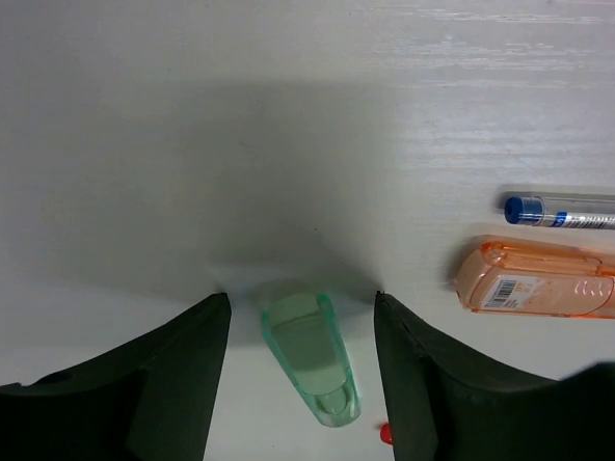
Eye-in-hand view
Prompt: The stubby translucent orange highlighter seen at <526, 277>, left of the hand or right of it? Tell me briefly.
Response: Right.

Prompt: What's the depth of the stubby translucent orange highlighter seen at <526, 277> in this frame? Tell me briefly.
Response: Close to 12.9 cm.

Prompt: Straight-line distance, gripper fingertips to the green highlighter seen at <299, 329>? Tell me briefly.
Response: Distance is 1.1 cm.

